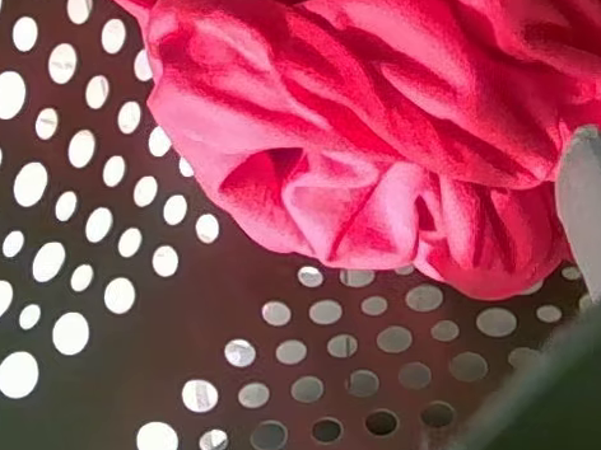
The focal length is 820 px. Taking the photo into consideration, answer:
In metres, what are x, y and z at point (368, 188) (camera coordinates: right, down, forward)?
(0.022, -0.012, 0.286)

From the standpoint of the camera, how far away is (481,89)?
0.24 m

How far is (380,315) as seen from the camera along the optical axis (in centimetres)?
38.5

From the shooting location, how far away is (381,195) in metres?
0.29

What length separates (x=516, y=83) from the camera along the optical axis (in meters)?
0.25

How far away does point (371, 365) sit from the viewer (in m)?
0.36

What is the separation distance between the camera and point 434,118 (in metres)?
0.24

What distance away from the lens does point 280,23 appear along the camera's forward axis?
238 millimetres

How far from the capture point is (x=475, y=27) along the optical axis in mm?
243

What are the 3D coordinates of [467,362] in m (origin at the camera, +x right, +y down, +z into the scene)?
(0.070, 0.059, 0.368)

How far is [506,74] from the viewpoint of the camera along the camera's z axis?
24.8 cm

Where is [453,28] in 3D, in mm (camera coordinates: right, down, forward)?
(43, -56, 239)
